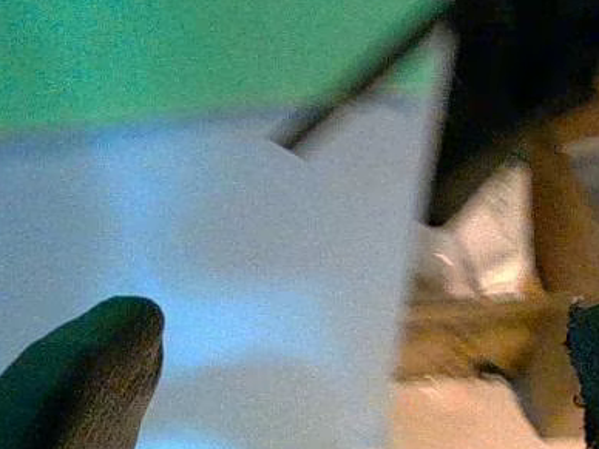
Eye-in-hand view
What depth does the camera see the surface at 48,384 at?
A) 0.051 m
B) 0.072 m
B)
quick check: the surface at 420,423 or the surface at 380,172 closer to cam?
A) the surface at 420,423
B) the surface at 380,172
B)
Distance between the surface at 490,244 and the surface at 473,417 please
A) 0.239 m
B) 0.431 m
A)
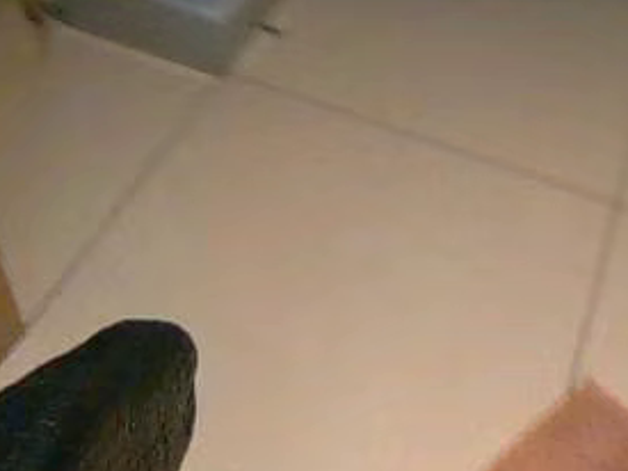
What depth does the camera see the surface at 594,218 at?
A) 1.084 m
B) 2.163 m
A)
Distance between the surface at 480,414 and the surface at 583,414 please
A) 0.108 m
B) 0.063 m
A)
